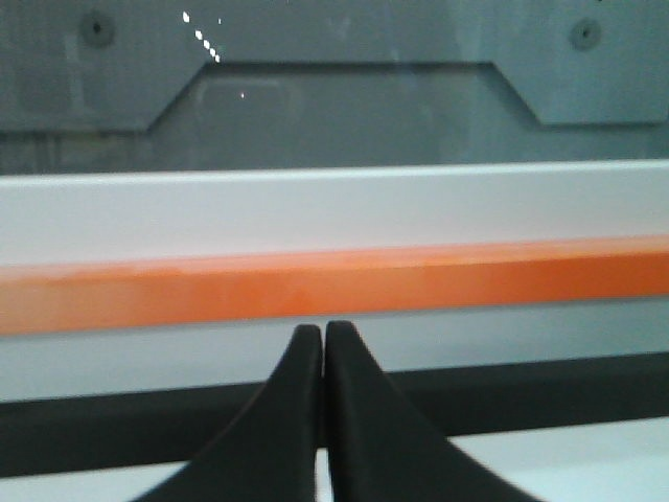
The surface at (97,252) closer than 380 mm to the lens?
Yep.
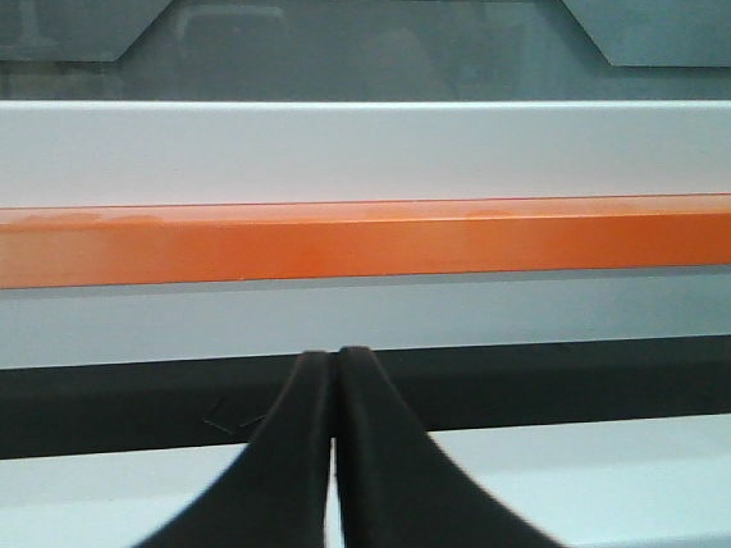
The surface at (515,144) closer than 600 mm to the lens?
Yep.
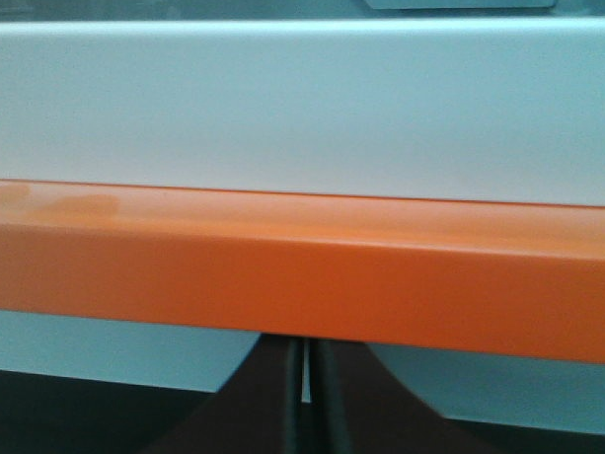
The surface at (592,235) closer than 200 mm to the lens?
Yep.
